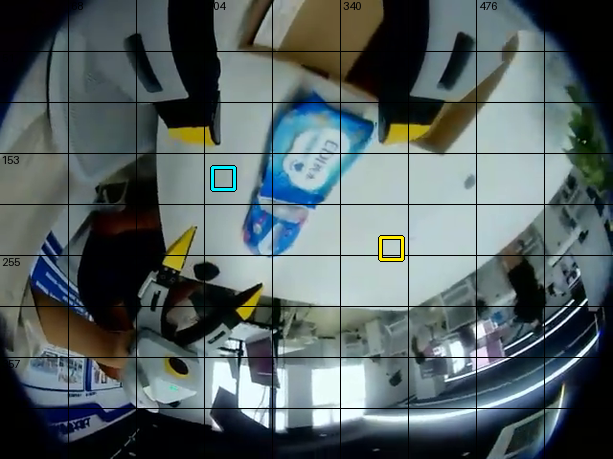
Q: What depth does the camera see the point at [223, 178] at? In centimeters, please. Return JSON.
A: {"answer_cm": 33.6}
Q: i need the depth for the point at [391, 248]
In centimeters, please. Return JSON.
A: {"answer_cm": 50.1}
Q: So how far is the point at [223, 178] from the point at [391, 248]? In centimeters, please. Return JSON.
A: {"answer_cm": 44.1}
